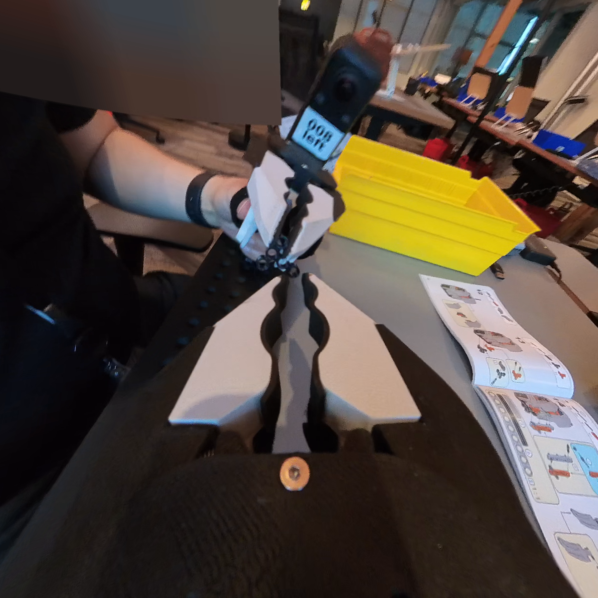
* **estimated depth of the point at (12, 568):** 114 millimeters.
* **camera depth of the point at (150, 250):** 1327 millimeters.
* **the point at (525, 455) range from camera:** 218 millimeters.
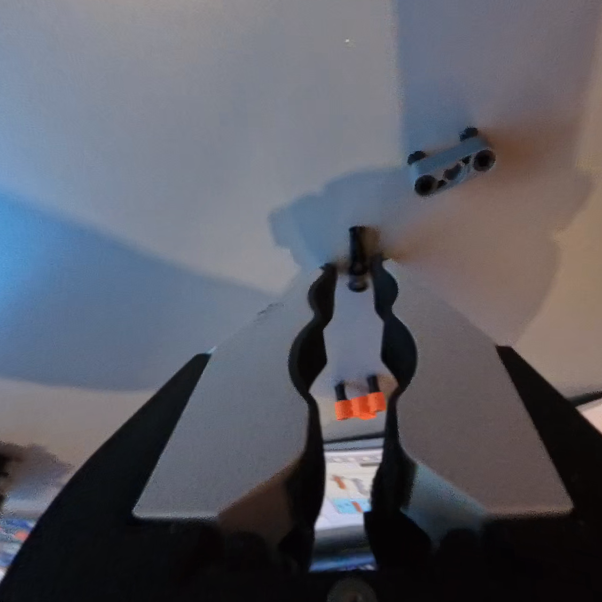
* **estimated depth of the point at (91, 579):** 60 millimeters.
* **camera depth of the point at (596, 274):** 151 millimeters.
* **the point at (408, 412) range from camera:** 78 millimeters.
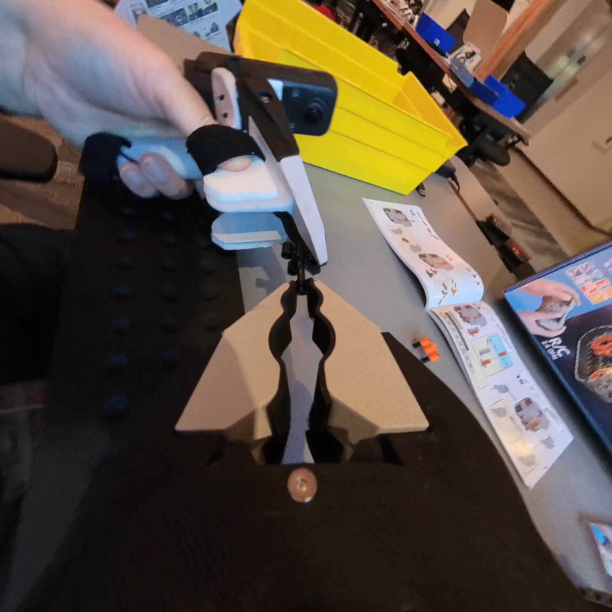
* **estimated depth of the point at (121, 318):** 142 millimeters.
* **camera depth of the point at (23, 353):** 225 millimeters.
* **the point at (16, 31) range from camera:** 121 millimeters.
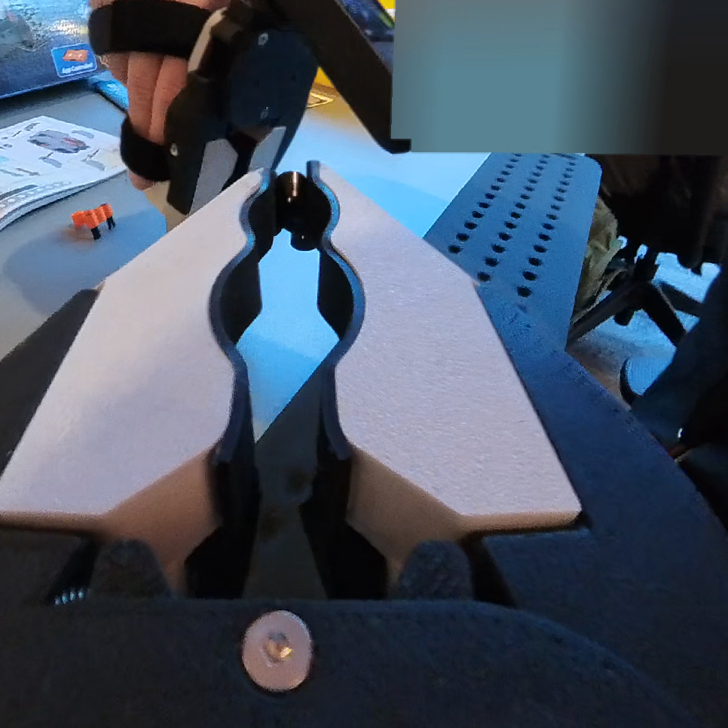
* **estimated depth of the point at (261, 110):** 265 millimeters.
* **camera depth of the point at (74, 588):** 63 millimeters.
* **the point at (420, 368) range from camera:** 85 millimeters.
